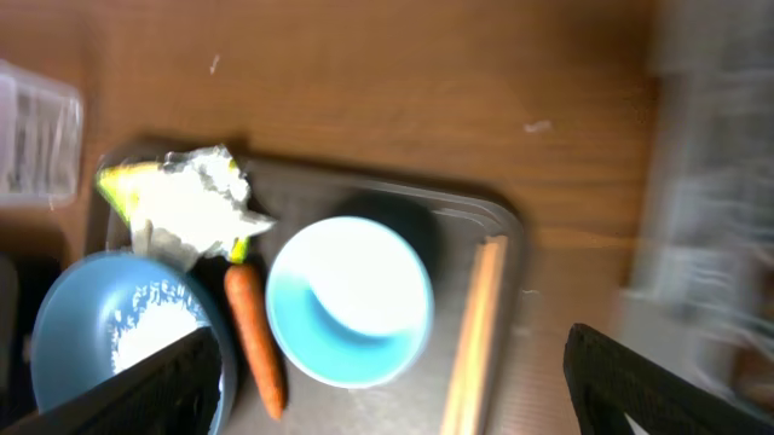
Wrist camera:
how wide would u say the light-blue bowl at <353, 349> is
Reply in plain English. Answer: 126 mm
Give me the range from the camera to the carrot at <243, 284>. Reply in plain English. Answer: 326 mm or so.
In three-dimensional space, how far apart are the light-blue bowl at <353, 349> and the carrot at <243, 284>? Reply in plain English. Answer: It's about 106 mm.
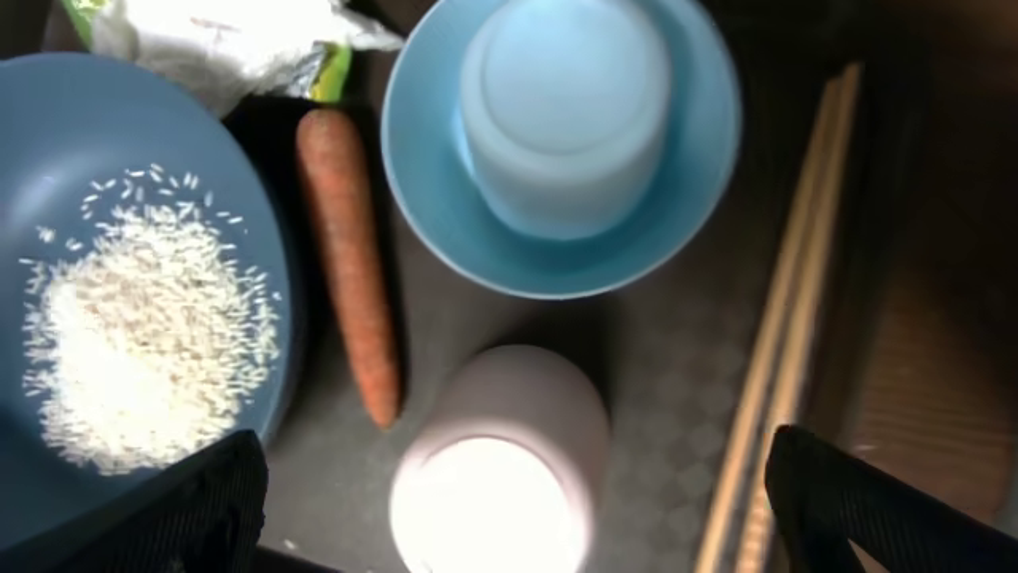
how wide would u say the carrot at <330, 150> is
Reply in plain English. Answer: 21 mm
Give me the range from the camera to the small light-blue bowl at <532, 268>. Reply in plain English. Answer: 195 mm or so.
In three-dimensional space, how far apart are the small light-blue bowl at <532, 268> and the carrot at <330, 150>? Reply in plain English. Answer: It's about 93 mm.
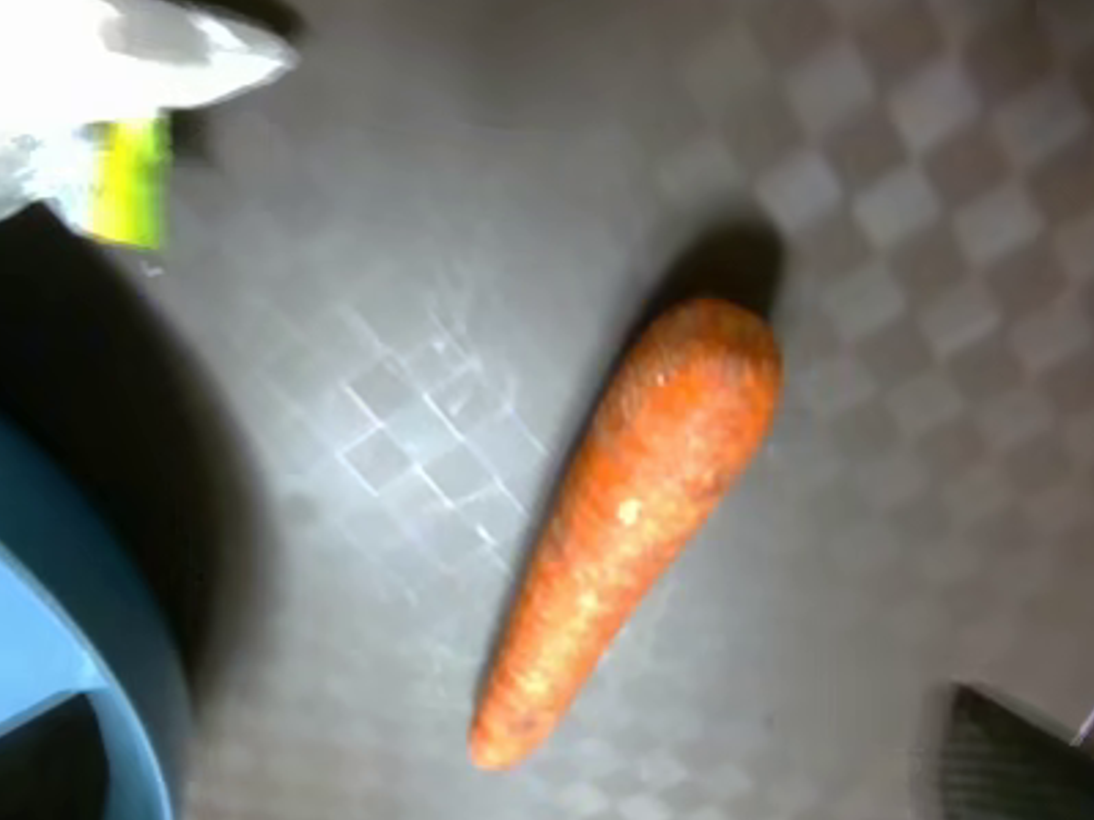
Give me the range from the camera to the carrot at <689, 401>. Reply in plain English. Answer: 149 mm or so.
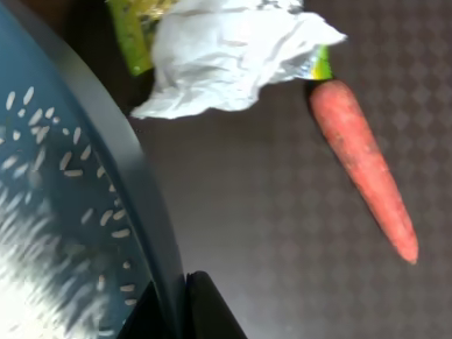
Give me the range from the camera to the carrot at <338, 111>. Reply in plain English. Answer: 245 mm or so.
